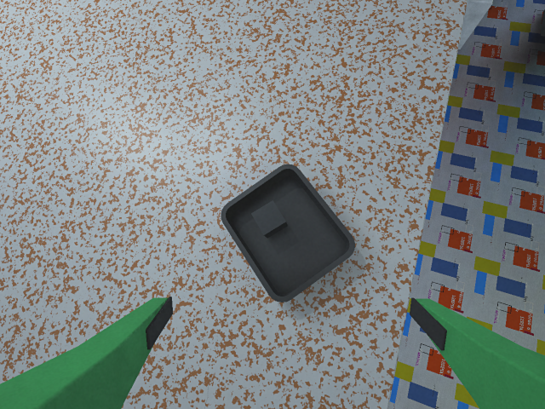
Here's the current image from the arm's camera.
Sideways, where's the tray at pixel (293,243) compared to the fingertips (cm)?
2.0 cm right
From the camera, how far is the tray (cm)?
33.3 cm
Which way and how far, horizontally and vertically, to line the fingers up with the spot at pixel (366,39) (cm)?
14.1 cm right / 24.8 cm up
Is the spot at pixel (399,273) less than 60 cm from the gripper's fingertips? Answer yes or no.
Yes
need the TCP aimed at the spot at pixel (353,87), camera frame up or down?
Up
Should the hand be moved left or right to match up with the spot at pixel (353,87)?
Right
